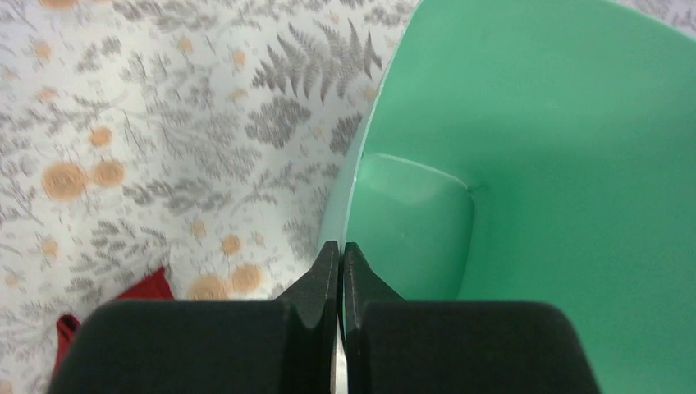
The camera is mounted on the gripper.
Operator: Pixel <116, 170> closer than 72 centimetres to the lens? True or false?
Robot: True
Operator: From where this photo was taken, how far away is pixel <237, 34>?
Robot: ~39.5 centimetres
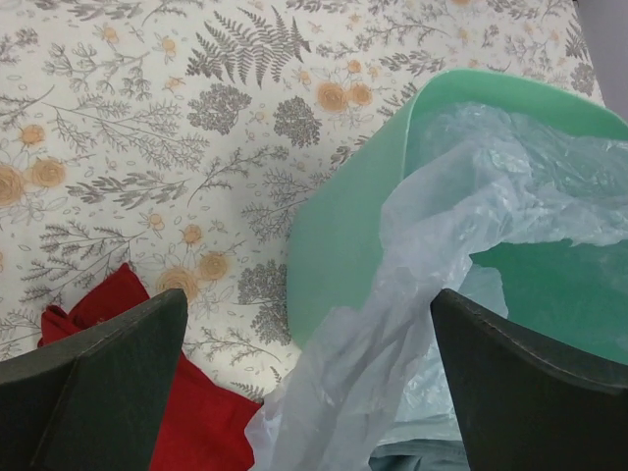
Operator: Pixel <428, 129> closer than 10 centimetres to the lens? True or false?
Robot: False
Operator: From where this photo was taken, how far away is pixel <426, 301>?
Robot: ~14.7 centimetres
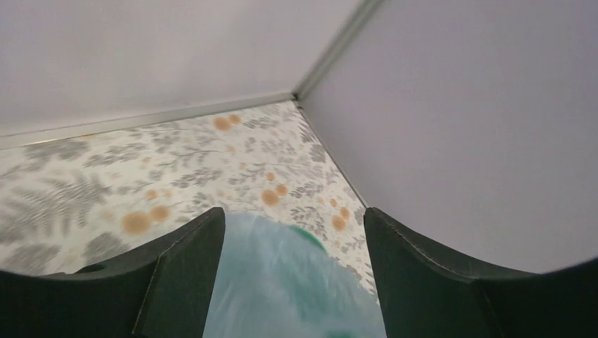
Operator: Pixel <17, 117> closer than 76 centimetres to the lens? True or false?
Robot: True
Operator: From where this photo was taken, how far away is pixel <532, 35>?
Robot: ~53.4 centimetres
